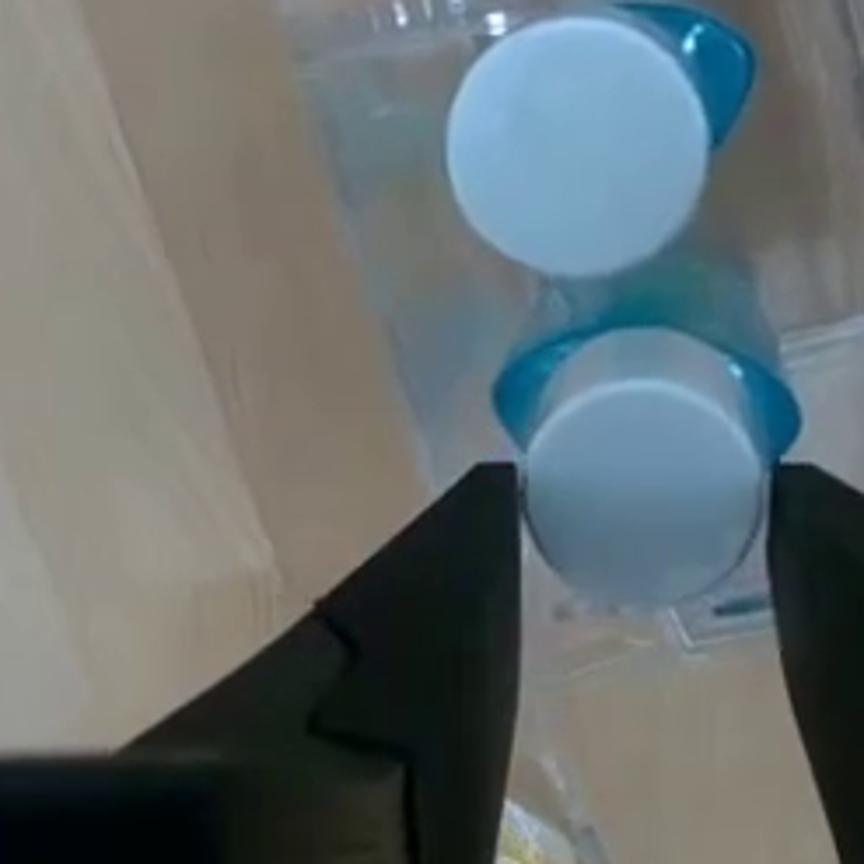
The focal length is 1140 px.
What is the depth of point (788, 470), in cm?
10.5
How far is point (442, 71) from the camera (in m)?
0.190
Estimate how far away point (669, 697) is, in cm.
21.8
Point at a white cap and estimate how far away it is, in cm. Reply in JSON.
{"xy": [575, 117], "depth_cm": 9.5}
